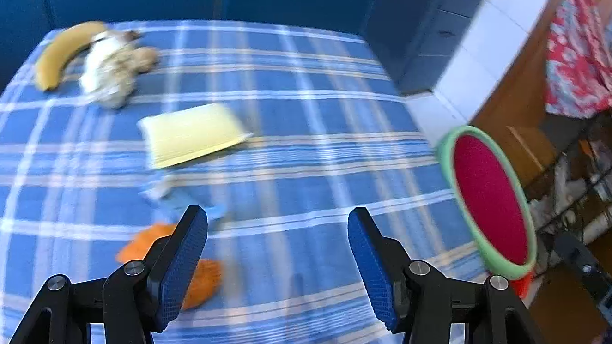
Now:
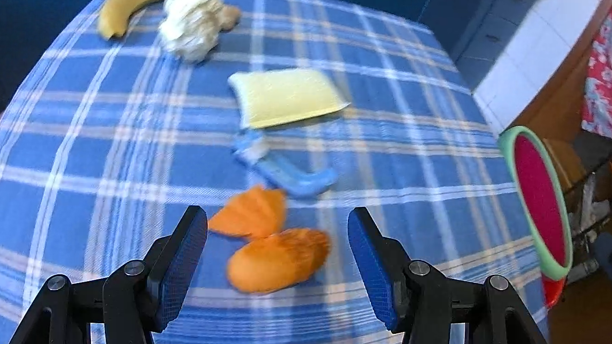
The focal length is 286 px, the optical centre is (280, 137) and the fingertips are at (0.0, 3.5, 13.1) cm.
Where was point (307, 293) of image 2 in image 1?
[207, 316]
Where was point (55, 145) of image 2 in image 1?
[6, 194]
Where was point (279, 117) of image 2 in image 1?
[182, 155]
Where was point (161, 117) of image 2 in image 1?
[86, 164]
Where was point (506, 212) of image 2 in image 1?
[439, 222]
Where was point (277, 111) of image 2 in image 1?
[180, 150]
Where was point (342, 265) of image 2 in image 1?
[240, 291]
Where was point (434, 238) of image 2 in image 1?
[343, 260]
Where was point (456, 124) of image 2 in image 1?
[379, 136]
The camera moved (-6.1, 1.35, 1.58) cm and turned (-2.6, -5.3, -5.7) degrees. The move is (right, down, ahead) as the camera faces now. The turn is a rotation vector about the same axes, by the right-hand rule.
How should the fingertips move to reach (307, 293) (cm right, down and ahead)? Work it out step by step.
In image 1: (207, 316)
Lens distortion: too large to triangulate
Estimated depth ≈ 15.5 cm
Right of the camera ≈ 1.7 cm
Down from the camera ≈ 9.5 cm
Offset = (right, down, depth) - fingertips = (1.7, 9.5, 15.5) - (0.0, 3.5, 13.1) = (1.7, 6.0, 2.4) cm
Would closing now pinch that exact spot? no
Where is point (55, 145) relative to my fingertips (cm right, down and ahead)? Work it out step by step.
In image 1: (6, 194)
Lens distortion: too large to triangulate
Estimated depth ≈ 17.7 cm
Right of the camera ≈ -18.0 cm
Down from the camera ≈ 0.6 cm
Offset = (right, down, depth) - fingertips = (-18.0, 0.6, 17.7) - (0.0, 3.5, 13.1) = (-18.0, -2.9, 4.6) cm
Would closing now pinch that exact spot? no
